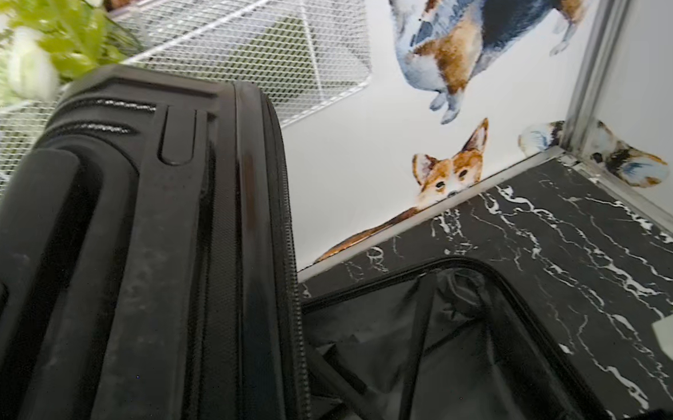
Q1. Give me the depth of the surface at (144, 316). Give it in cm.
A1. 10.7 cm

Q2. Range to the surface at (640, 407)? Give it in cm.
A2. 43.5 cm

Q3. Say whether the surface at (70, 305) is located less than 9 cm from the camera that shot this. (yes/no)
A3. no

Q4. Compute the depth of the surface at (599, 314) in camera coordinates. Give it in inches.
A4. 20.3 in

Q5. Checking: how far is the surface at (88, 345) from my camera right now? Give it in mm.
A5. 105 mm

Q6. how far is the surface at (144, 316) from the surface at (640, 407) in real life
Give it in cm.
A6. 55.2 cm

